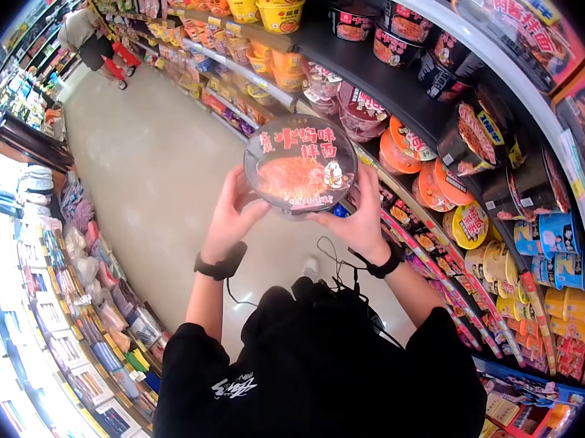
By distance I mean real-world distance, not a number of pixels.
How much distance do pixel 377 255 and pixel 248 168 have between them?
21.9 centimetres

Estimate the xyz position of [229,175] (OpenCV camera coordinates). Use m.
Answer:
(-0.092, -0.064, 0.316)

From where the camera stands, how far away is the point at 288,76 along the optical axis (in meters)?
0.61

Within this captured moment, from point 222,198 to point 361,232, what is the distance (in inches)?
8.01

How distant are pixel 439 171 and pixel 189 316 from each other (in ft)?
2.00

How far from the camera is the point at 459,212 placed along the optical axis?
526mm

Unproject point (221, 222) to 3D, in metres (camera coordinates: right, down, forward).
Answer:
(-0.103, 0.004, 0.314)

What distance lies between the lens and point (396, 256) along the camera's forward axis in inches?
12.38

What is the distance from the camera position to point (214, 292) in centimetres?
34.8

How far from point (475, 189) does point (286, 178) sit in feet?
1.47

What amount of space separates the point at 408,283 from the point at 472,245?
1.356ft

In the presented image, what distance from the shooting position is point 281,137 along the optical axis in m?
0.29

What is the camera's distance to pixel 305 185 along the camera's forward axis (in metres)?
0.27

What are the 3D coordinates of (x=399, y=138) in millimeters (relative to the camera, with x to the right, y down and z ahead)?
(252, -192, 464)

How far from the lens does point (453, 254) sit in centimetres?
62.9

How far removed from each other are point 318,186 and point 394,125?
13.20 inches

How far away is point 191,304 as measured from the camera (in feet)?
1.09

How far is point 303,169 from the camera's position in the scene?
0.28m
